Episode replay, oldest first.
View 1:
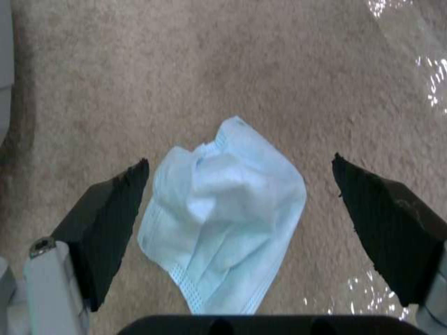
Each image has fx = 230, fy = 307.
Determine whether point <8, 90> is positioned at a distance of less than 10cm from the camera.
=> no
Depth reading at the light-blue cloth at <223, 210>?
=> It's about 12.7cm away.
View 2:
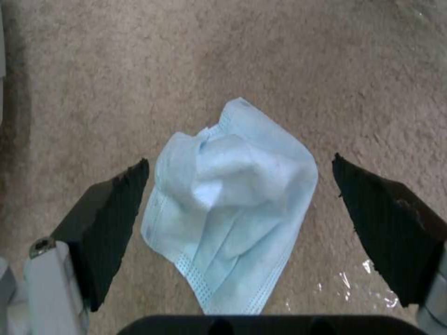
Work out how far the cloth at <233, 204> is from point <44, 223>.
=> It's about 14.4cm.
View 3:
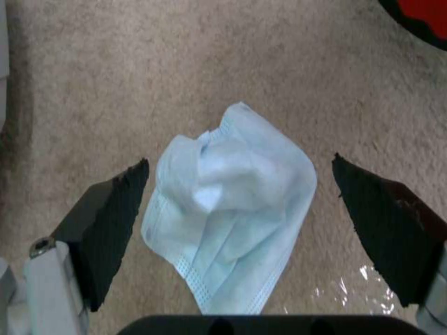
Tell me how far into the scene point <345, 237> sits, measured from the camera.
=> 15.0cm from the camera.
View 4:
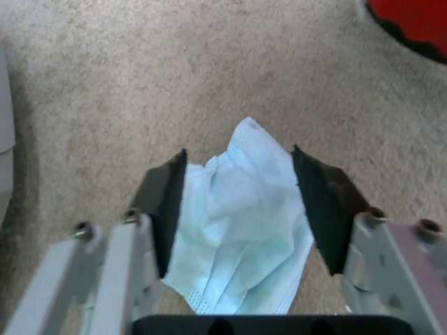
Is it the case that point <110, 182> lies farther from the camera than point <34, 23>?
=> no
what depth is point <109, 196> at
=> 18.8cm or so.
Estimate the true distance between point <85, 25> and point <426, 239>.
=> They're about 33.2cm apart.
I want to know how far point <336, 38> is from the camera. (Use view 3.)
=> Close to 19.8cm.
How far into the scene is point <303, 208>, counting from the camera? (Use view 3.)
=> I'd say 14.0cm.
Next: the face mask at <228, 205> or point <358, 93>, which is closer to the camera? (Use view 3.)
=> The face mask at <228, 205>.
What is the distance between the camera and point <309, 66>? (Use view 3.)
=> Roughly 19.1cm.
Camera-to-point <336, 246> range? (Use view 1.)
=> Maybe 15.7cm.
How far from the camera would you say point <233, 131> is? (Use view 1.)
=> 17.0cm.
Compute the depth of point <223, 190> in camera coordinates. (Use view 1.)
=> About 12.2cm from the camera.
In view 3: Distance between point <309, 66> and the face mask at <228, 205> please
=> approx 12.5cm
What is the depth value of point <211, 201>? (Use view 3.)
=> Depth: 11.5cm.
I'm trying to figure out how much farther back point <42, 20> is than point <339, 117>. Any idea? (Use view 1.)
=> 5.5cm, approximately.
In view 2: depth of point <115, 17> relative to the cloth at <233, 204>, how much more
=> Estimated 9.8cm.
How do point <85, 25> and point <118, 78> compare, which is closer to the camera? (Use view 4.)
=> The closer one is point <118, 78>.
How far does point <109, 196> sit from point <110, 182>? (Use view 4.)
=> About 0.9cm, straight-line.
